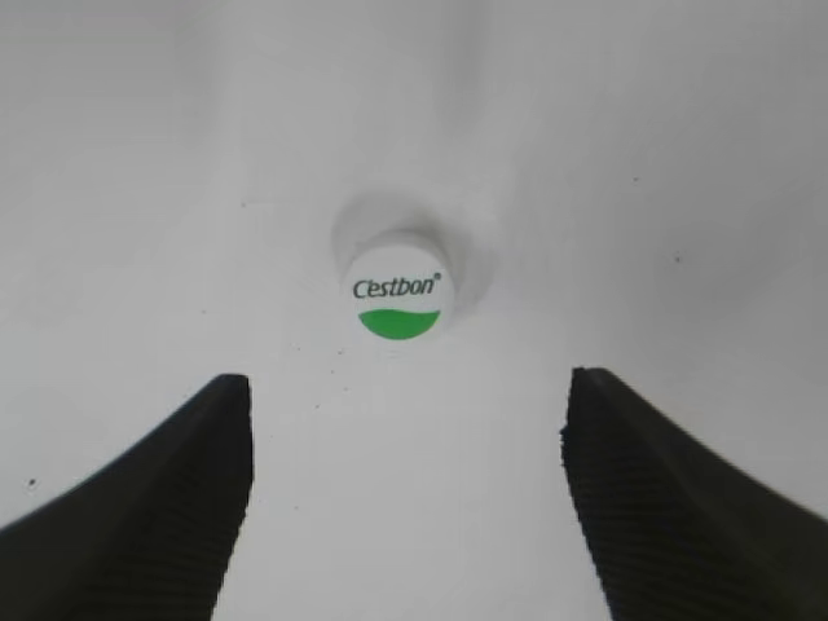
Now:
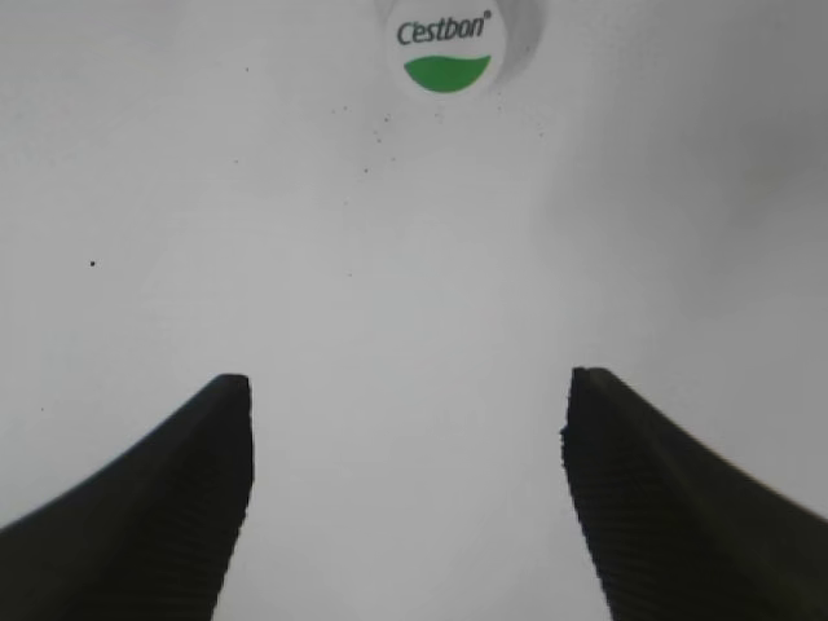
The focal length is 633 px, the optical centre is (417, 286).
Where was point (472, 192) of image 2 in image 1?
[424, 422]
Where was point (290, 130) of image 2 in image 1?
[245, 360]
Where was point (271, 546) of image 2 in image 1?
out of view
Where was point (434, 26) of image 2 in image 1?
[387, 284]
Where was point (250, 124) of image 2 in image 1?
[205, 354]
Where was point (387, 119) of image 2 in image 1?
[341, 353]
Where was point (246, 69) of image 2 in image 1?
[205, 304]
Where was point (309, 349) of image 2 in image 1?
[250, 577]
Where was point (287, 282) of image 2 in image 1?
hidden
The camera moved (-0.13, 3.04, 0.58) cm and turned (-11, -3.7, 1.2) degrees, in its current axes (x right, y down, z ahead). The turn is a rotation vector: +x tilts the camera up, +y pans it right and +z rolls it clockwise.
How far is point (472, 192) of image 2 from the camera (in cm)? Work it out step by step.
Same point in image 1: (424, 422)
Lens distortion: small
Corrected for the turn = (424, 422) rotated by (11, 3.7, -1.2) degrees = (466, 298)
Shift in y = 298 - 192 = 106 px
Pixels from centre = 298 - 286 = 12 px
Depth = (focal length * move down - pixels from centre * move ahead) / shift = (633 * 3.04 - 12 * 0.58) / 106 = (1924.32 - 6.96) / 106 = 1917.36 / 106 = 18.1 cm
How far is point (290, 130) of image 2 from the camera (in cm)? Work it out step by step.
Same point in image 1: (245, 360)
Lens distortion: small
Corrected for the turn = (245, 360) rotated by (11, 3.7, -1.2) degrees = (289, 241)
Shift in y = 241 - 130 = 111 px
Pixels from centre = 241 - 286 = -45 px
Depth = (focal length * move down - pixels from centre * move ahead) / shift = (633 * 3.04 - (-45) * 0.58) / 111 = (1924.32 - (-26.1)) / 111 = 1950.42 / 111 = 17.6 cm
